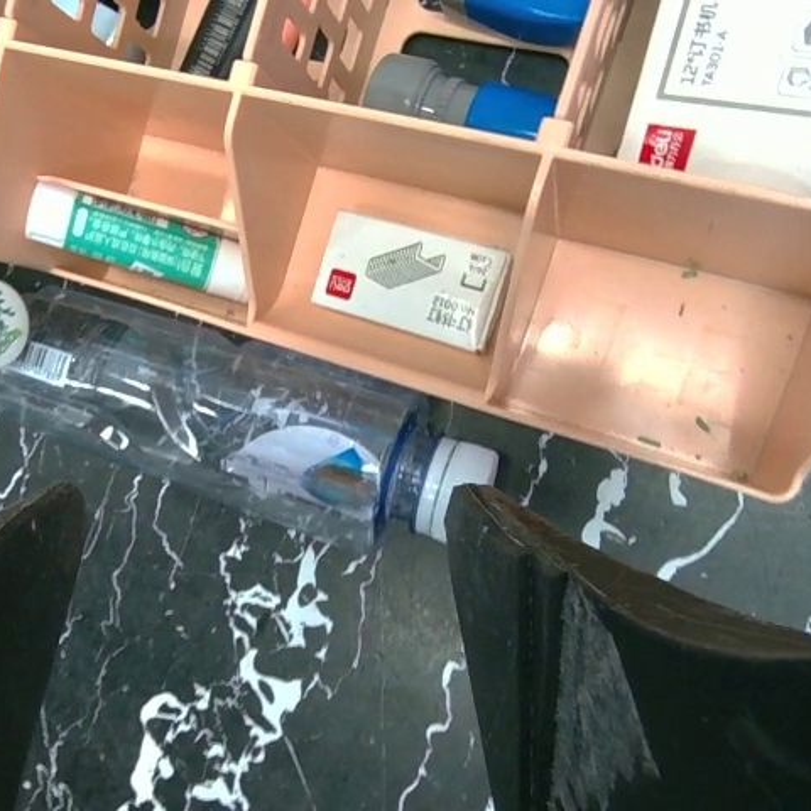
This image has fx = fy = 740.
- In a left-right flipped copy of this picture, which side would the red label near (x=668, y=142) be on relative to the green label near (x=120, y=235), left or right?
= left
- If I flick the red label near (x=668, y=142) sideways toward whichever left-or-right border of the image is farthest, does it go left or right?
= left
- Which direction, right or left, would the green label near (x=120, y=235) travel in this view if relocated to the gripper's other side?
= right
